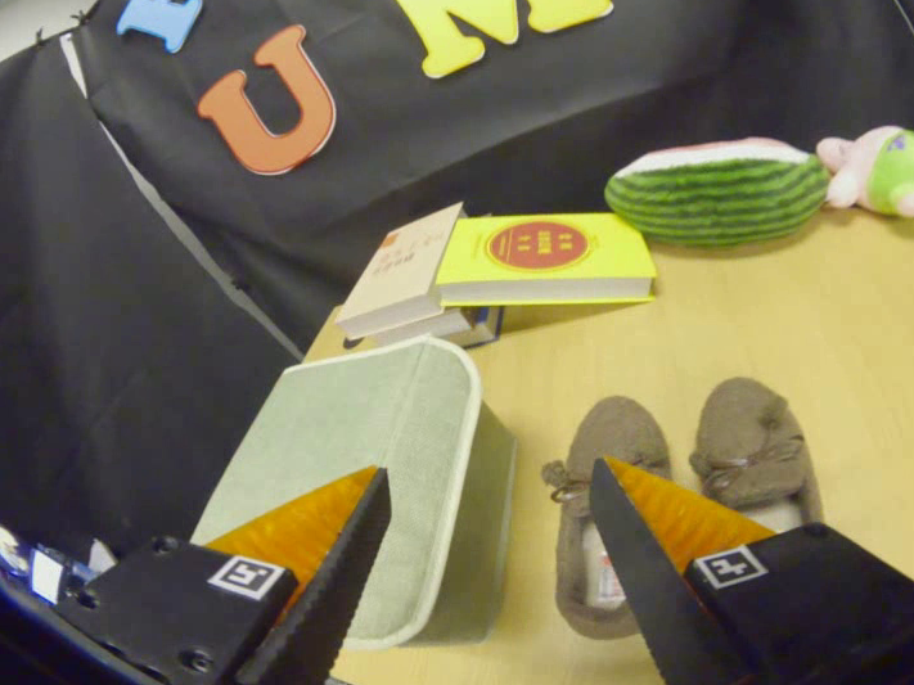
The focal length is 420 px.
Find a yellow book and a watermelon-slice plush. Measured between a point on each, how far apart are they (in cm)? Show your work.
Yellow book: pixel (546, 257), depth ≈ 53.5 cm
Watermelon-slice plush: pixel (715, 192), depth ≈ 43.1 cm
Offset across the image ≈ 21.2 cm
Depth offset = 53.5 - 43.1 = 10.4 cm
Straight-line distance = √(offset across the image² + depth offset²) = √(21.2² + 10.4²) = 23.6 cm
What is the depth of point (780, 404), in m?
0.239
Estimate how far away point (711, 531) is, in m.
0.087
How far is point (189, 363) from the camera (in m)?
0.853
